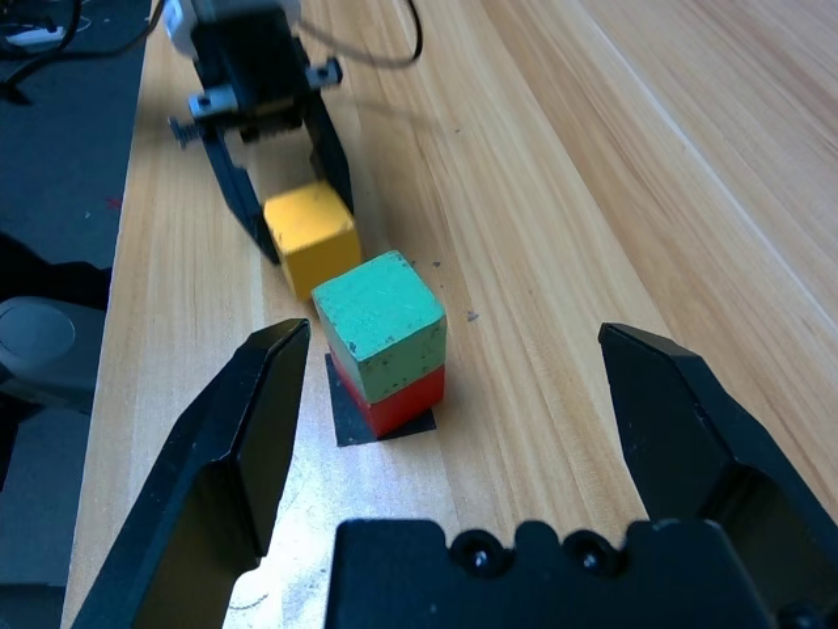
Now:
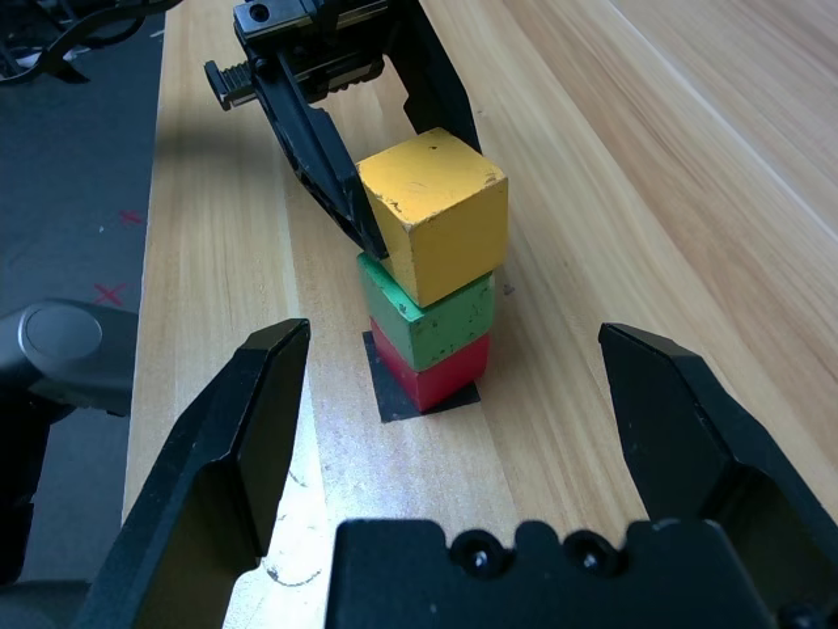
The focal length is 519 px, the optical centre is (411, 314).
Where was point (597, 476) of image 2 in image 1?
[544, 509]
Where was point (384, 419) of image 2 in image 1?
[340, 444]
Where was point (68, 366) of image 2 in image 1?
[39, 366]
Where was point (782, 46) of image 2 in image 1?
[758, 78]
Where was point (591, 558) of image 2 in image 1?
on the gripper
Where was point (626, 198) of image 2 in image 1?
[595, 227]
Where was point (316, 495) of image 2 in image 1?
hidden
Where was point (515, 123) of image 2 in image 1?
[492, 144]
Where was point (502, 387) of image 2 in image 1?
[458, 415]
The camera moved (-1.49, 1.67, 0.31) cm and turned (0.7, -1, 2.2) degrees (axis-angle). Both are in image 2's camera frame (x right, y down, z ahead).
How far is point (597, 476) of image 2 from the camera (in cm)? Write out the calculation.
Match in image 1: (544, 509)
Lens distortion: small
With the camera's turn undone = (544, 509) rotated by (-0.7, 1, -2.2) degrees = (562, 512)
Shift in y = 512 - 476 = 36 px
Pixels from centre = 512 - 314 = 198 px
Depth = (focal length × move down - pixels from centre × move ahead) / shift = (519 × 1.67 - 198 × 0.31) / 36 = (866.73 - 61.38) / 36 = 805.35 / 36 = 22.4 cm
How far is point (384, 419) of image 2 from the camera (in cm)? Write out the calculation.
Match in image 1: (340, 444)
Lens distortion: small
With the camera's turn undone = (340, 444) rotated by (-0.7, 1, -2.2) degrees = (354, 453)
Shift in y = 453 - 419 = 34 px
Pixels from centre = 453 - 314 = 139 px
Depth = (focal length × move down - pixels from centre × move ahead) / shift = (519 × 1.67 - 139 × 0.31) / 34 = (866.73 - 43.09) / 34 = 823.64 / 34 = 24.2 cm
